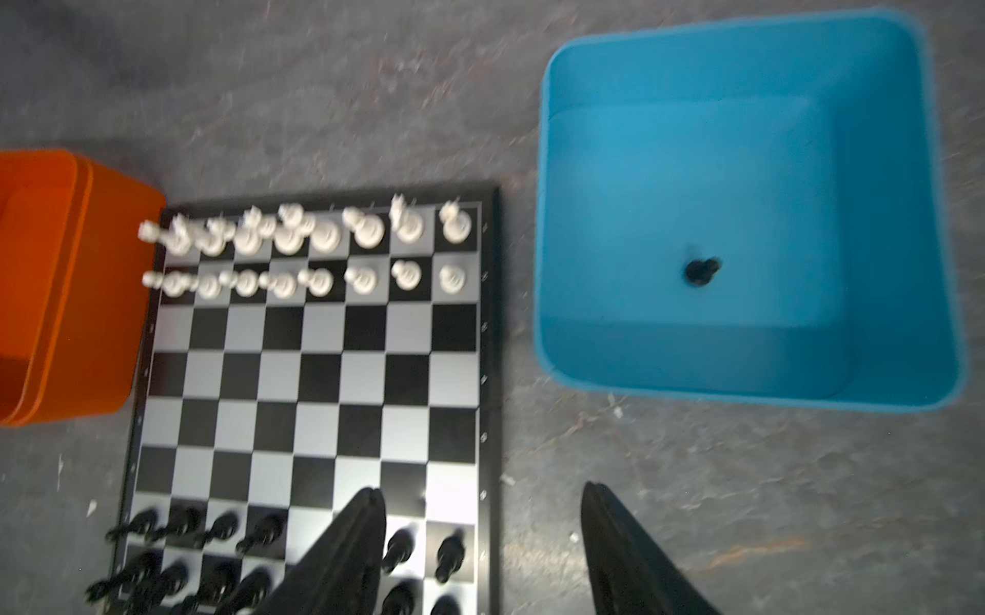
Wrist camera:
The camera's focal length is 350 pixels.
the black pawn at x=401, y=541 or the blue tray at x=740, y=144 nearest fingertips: black pawn
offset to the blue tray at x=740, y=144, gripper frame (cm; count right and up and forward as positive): [17.3, 7.4, 18.2]
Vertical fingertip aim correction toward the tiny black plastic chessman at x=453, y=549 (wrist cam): down
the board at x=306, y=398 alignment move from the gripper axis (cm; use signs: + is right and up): [-11.8, -7.3]
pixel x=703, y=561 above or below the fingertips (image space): below
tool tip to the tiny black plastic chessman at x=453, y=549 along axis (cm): 5.9
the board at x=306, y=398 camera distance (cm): 23.6
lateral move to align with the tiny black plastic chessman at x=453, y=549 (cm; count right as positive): -1.5
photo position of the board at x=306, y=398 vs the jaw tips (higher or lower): higher
